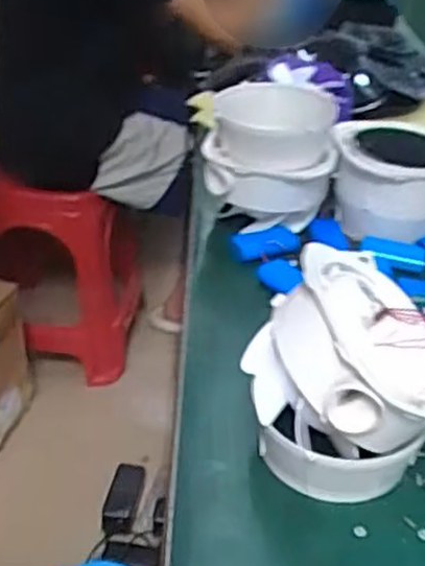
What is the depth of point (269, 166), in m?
0.763
